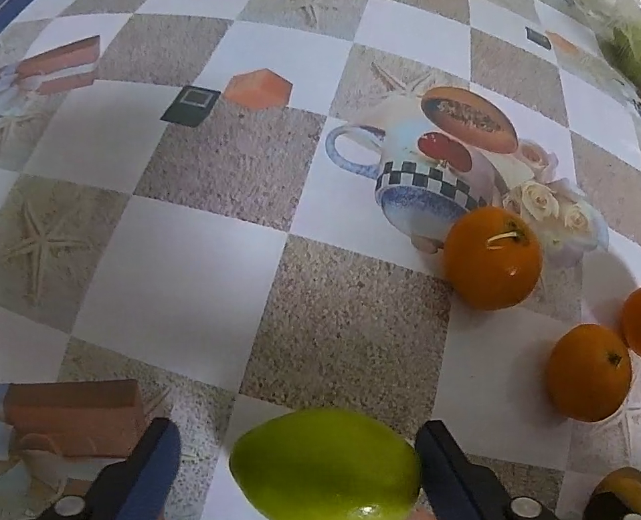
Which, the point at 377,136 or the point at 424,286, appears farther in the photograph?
the point at 377,136

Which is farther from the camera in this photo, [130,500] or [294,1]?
[294,1]

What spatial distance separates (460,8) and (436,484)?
0.936 feet

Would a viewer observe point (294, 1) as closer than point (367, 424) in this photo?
No

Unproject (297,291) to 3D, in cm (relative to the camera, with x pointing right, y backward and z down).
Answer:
(-0.8, -14.4, 1.1)

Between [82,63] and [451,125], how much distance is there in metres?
0.197

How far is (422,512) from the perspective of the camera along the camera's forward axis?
0.117m

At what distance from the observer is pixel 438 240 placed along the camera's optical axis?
0.523 ft

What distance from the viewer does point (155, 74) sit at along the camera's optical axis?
0.180 meters

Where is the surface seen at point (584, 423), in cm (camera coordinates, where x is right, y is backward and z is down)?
(11.2, -13.6, 6.4)

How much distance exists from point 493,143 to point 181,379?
174mm

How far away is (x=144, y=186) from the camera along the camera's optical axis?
15.5 centimetres

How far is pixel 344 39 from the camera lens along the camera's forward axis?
20.3 centimetres

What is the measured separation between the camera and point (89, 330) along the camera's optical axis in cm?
12.9

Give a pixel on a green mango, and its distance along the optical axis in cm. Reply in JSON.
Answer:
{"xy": [326, 474], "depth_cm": 9.2}

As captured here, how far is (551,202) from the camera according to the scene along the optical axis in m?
0.176

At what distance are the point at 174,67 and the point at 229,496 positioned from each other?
193 mm

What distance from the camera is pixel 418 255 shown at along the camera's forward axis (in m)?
0.156
